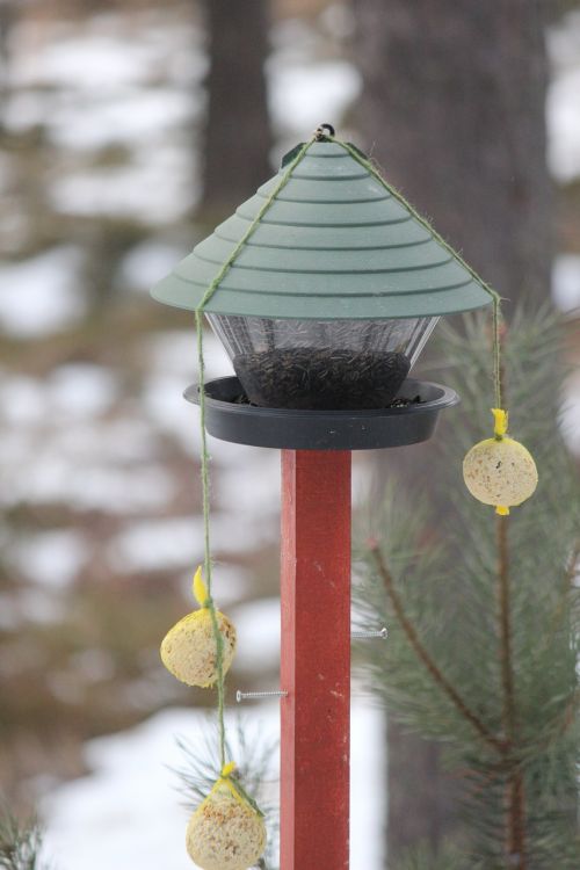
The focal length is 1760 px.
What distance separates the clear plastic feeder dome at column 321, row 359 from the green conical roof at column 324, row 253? about 0.13 metres
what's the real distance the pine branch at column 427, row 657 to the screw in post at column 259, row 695 about 0.25 metres
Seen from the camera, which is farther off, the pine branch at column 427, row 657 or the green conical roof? the pine branch
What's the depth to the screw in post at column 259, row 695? about 1.54 metres
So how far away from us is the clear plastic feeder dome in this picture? about 1.55 metres
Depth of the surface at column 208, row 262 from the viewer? about 1.50 metres
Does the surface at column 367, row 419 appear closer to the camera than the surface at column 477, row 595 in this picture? yes
